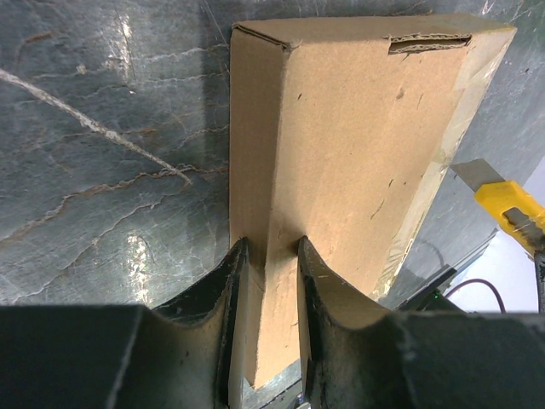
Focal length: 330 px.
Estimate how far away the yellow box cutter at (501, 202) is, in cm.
17.3
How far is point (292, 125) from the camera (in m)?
0.100
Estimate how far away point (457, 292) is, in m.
0.850
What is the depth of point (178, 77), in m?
0.103
